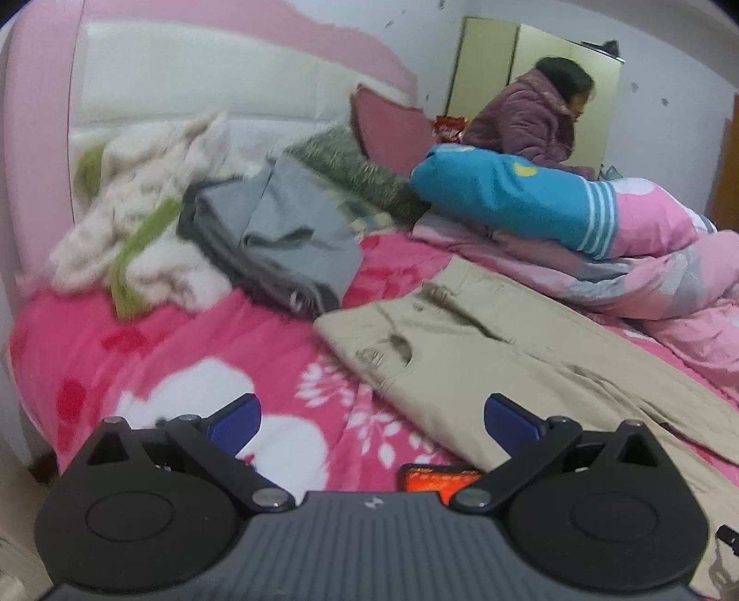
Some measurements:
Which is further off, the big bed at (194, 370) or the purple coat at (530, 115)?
purple coat

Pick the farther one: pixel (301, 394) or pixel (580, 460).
pixel (301, 394)

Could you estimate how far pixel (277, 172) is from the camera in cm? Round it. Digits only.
47

